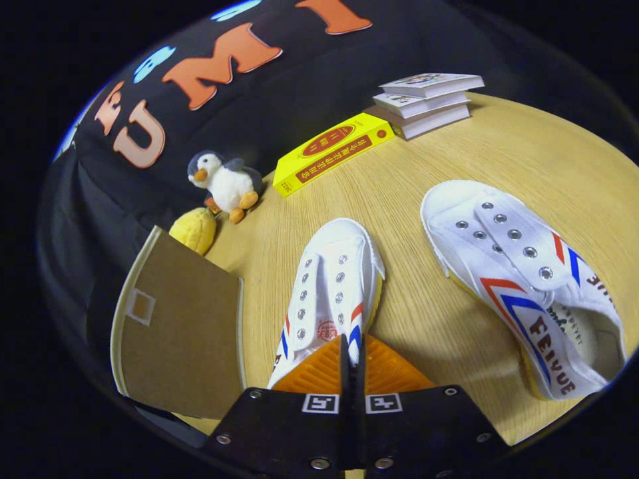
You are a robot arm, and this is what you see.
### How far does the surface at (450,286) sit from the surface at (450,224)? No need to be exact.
2 inches

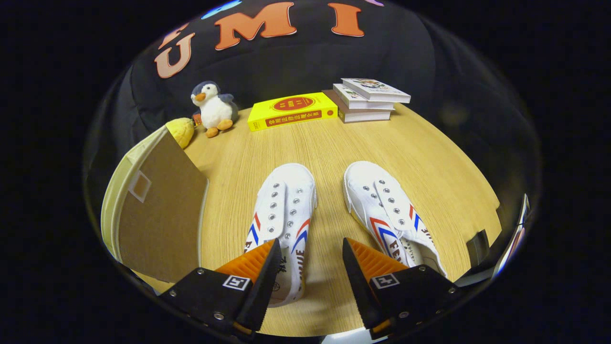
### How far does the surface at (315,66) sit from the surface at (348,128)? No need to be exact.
17 inches

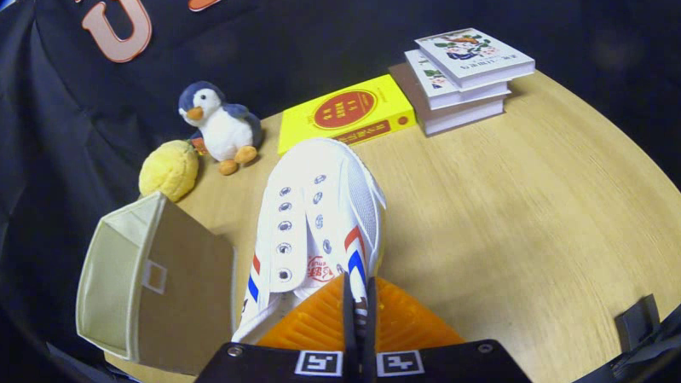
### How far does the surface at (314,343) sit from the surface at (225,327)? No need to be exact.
12 inches

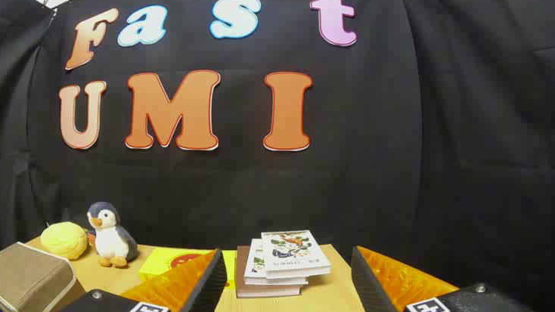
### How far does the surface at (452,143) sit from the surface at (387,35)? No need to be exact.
22 inches

